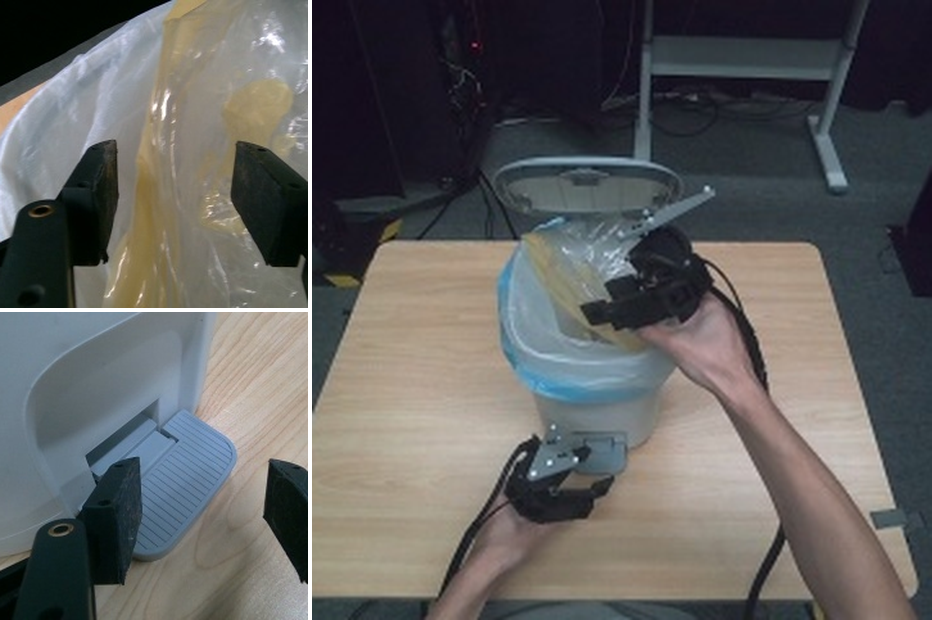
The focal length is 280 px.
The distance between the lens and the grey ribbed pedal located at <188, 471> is 12.3 centimetres.
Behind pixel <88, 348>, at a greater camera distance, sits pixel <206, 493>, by 5.4 centimetres.
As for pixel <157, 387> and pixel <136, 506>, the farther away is pixel <157, 387>.
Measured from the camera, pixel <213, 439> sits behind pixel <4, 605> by 7.1 centimetres.
